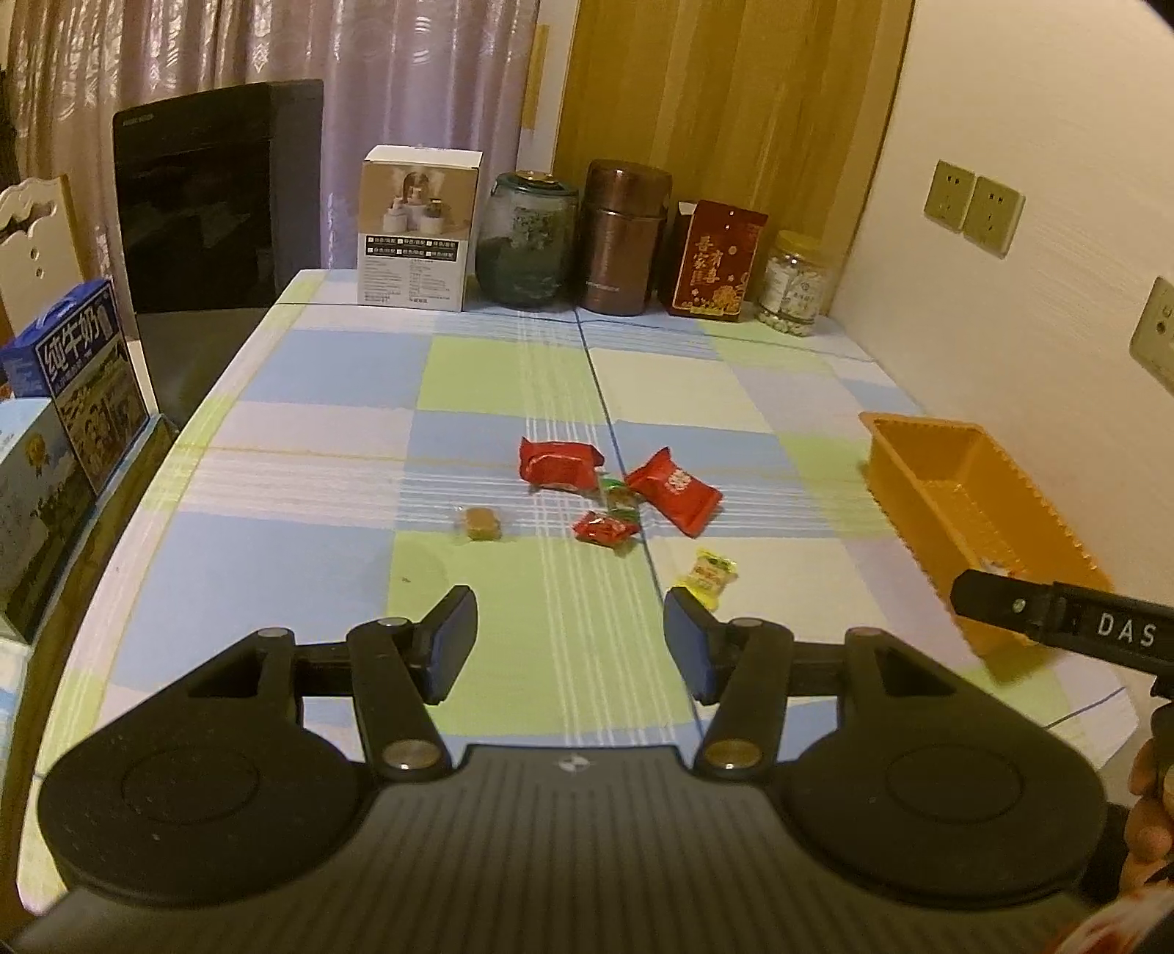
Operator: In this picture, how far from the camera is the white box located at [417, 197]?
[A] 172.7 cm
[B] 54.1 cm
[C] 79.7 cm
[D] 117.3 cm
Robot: B
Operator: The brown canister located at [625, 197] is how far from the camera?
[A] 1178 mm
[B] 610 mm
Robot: B
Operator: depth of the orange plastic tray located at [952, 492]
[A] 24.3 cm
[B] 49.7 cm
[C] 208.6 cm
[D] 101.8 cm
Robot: B
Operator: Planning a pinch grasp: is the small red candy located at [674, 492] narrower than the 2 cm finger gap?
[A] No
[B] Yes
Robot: A
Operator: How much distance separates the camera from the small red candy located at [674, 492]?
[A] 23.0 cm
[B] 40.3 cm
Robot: B
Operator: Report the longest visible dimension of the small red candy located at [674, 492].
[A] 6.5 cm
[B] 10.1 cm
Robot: A
